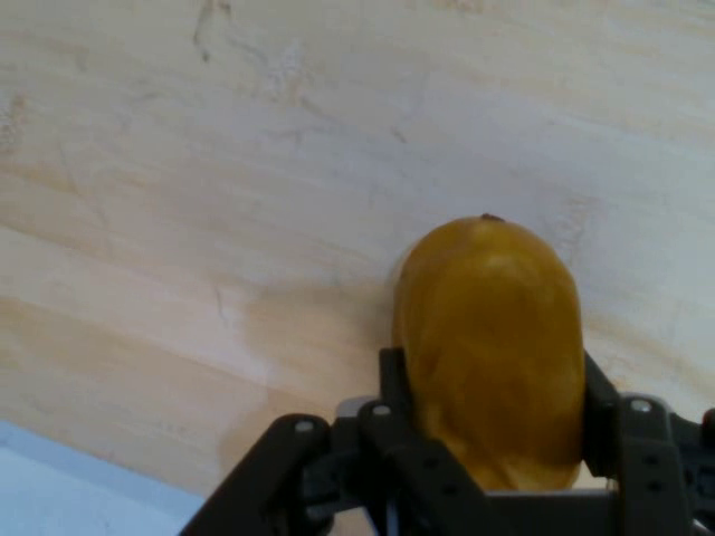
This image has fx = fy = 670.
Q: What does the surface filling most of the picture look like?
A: It is a pale wooden surface with visible grain and a few marks.
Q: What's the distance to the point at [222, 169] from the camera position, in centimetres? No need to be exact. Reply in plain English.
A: Roughly 25 centimetres from the viewpoint.
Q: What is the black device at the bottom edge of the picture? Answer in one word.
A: Gripper
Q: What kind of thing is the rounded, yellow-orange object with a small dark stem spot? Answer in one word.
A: Fruit
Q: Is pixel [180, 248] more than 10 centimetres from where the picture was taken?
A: yes
